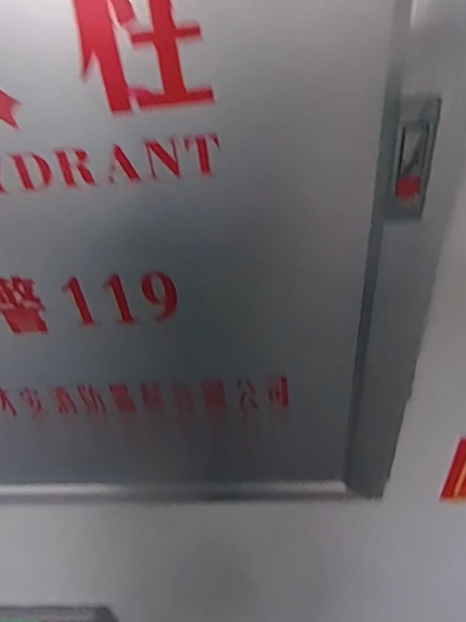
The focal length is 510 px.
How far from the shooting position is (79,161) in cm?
33.6

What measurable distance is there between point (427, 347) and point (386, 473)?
8.29 inches

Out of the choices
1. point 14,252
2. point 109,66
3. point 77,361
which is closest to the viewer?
point 109,66

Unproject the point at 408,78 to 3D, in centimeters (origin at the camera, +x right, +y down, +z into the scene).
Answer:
(10.6, -14.1, 30.1)

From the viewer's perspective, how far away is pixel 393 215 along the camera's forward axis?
365 millimetres

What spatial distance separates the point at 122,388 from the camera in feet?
1.689

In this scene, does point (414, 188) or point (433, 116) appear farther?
point (414, 188)

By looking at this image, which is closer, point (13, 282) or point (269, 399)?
point (13, 282)

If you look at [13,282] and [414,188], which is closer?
[414,188]

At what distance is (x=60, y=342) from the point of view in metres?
0.674

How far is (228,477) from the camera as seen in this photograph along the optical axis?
0.645 m

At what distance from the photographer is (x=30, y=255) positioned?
0.616 metres

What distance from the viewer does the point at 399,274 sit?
0.410 m

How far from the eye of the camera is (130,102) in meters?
0.308

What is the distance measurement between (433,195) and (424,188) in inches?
0.57

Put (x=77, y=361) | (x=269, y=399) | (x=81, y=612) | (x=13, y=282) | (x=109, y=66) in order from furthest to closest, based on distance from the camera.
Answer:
1. (x=81, y=612)
2. (x=77, y=361)
3. (x=269, y=399)
4. (x=13, y=282)
5. (x=109, y=66)

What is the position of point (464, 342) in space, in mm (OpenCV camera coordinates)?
(216, 27, 492)

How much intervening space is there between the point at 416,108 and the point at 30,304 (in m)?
0.334

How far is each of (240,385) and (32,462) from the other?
368mm

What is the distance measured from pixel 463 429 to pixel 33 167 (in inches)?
19.77

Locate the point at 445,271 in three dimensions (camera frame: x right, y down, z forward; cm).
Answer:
(17.0, -3.3, 41.4)

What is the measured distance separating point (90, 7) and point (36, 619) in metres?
1.076

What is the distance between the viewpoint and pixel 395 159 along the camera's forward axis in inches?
13.18
